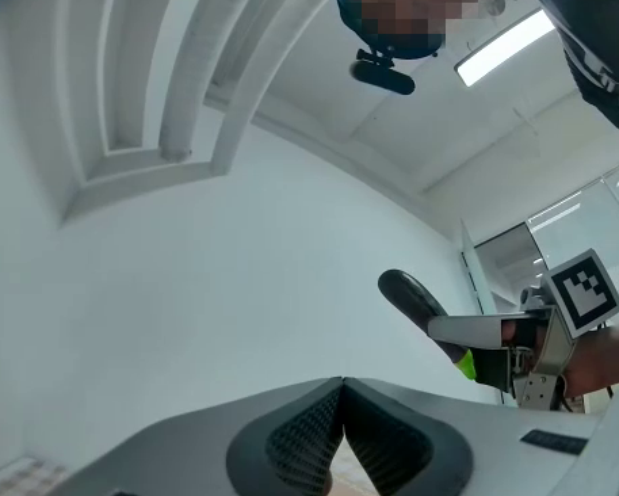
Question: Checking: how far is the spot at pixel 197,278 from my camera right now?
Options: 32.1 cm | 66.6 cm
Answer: 66.6 cm

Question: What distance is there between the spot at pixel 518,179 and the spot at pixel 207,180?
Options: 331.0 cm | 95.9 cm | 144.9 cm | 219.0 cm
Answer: 331.0 cm

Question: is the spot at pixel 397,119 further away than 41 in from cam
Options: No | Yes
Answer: Yes

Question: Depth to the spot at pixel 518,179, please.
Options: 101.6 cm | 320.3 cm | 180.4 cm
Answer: 180.4 cm

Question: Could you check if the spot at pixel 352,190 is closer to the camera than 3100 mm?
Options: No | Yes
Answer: Yes

